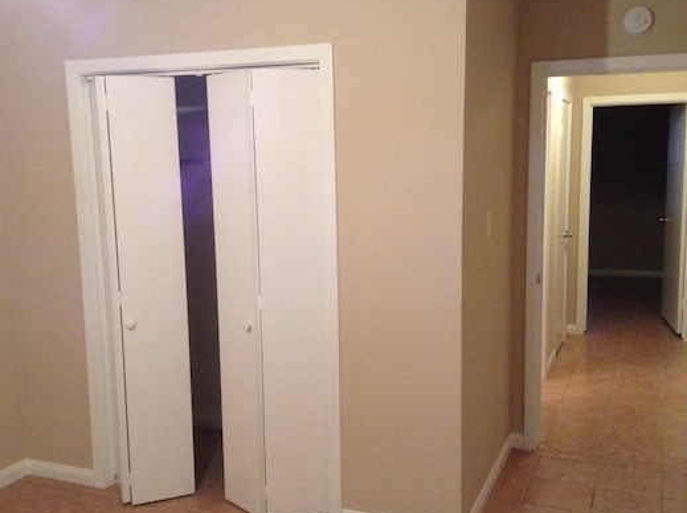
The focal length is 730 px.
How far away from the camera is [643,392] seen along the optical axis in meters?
4.75

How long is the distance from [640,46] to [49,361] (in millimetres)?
3140

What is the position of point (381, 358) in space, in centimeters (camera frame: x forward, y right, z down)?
(287, 15, 40)

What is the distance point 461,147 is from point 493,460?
5.22 feet

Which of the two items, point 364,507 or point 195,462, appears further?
point 195,462

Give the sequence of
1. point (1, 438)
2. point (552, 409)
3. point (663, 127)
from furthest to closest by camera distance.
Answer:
point (663, 127), point (552, 409), point (1, 438)

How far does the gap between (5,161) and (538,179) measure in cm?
257

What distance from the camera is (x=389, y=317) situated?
2842 mm

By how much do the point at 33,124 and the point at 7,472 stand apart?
1663 millimetres

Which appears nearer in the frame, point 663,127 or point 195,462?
point 195,462

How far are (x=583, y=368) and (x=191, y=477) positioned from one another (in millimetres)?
3141

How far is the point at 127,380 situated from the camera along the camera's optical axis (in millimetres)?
3224

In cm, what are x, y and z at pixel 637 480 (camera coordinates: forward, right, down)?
(346, 140, 107)

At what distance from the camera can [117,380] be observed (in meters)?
3.27

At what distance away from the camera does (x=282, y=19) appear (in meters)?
2.85

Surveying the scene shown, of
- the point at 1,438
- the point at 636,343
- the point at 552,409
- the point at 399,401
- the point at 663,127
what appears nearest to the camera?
the point at 399,401

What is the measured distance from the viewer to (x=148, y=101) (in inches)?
122

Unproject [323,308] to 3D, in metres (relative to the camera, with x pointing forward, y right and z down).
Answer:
(2.97, -0.08, 0.21)

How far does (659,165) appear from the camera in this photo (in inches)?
351

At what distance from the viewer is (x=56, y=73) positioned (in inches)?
129

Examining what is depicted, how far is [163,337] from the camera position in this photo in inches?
128

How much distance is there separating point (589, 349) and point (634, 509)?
9.11ft

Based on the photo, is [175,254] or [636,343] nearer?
[175,254]
